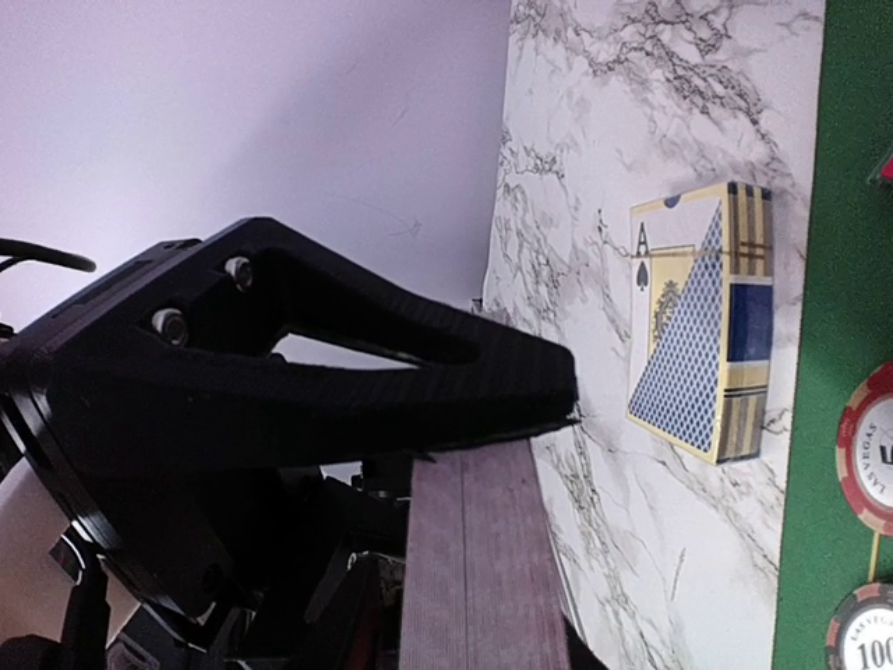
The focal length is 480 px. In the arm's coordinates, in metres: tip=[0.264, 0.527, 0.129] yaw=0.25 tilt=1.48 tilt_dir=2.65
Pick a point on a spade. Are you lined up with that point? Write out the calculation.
Spade: at (642, 277)
Spot straight below the gripper: (440, 575)
Offset right in the picture ≈ -0.051 m (measured in the arm's xy plane; from this camera angle, the point appears right of the landing spot)
Offset up in the picture ≈ 0.094 m
Picture right, in the arm's axes = (cos(yaw), sin(yaw)) = (cos(0.25), sin(0.25)) = (0.969, 0.247)
Picture up, in the arm's axes = (-sin(yaw), cos(yaw)) = (-0.247, 0.969)
Move = offset right · picture right + offset up · picture up = -0.051 · (0.969, 0.247) + 0.094 · (-0.247, 0.969) = (-0.073, 0.078) m
New position = tip + move = (0.264, 0.527) + (-0.073, 0.078) = (0.191, 0.605) m
Distance to move = √((-0.073)² + 0.078²) = 0.107 m
Lined up (within 0.02 m)? 0.107 ≥ 0.02, so no
